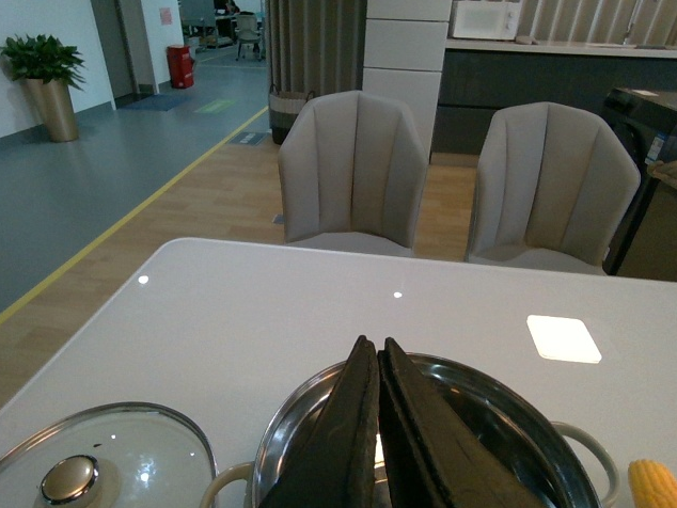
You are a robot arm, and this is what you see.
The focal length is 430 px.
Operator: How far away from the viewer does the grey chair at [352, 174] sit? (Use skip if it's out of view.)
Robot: Relative to the camera, the grey chair at [352, 174] sits at a depth of 56.3 inches.
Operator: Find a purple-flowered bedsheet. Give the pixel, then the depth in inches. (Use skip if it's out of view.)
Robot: skip
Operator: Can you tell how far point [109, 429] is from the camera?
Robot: The camera sees point [109, 429] at a depth of 18.8 inches.
